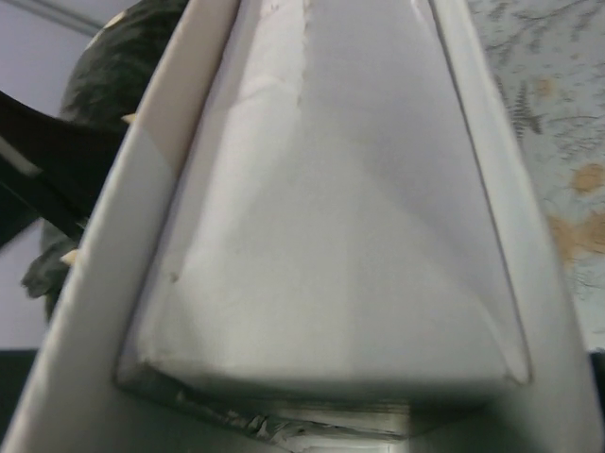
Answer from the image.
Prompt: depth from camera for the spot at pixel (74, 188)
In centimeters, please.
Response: 25.5 centimeters

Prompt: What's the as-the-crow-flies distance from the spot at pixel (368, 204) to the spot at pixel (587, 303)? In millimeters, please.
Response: 261 millimeters

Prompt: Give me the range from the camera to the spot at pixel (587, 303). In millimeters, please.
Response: 252 millimeters

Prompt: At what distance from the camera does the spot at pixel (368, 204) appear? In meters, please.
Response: 0.069 meters

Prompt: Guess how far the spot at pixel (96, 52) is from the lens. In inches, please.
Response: 25.0 inches

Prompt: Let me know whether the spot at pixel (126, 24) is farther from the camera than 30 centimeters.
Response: yes

